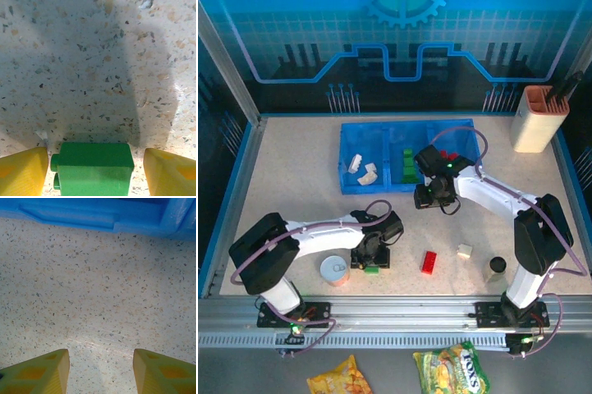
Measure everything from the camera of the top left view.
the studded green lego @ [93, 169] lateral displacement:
0.001 m left
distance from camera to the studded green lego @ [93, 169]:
0.079 m
